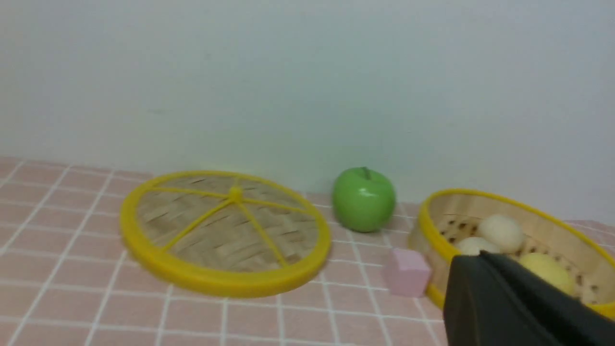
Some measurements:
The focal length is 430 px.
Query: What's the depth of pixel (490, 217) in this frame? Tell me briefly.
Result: Somewhere near 53.4 centimetres.
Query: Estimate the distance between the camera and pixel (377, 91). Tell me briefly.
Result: Looks like 55.1 centimetres.
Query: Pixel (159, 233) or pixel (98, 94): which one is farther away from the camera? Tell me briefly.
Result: pixel (98, 94)
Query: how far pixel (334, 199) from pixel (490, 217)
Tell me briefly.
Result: Close to 19.3 centimetres.
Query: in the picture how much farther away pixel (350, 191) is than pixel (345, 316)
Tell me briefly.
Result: Roughly 11.2 centimetres farther from the camera.
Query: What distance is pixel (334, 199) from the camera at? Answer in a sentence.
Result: Its depth is about 52.8 centimetres.
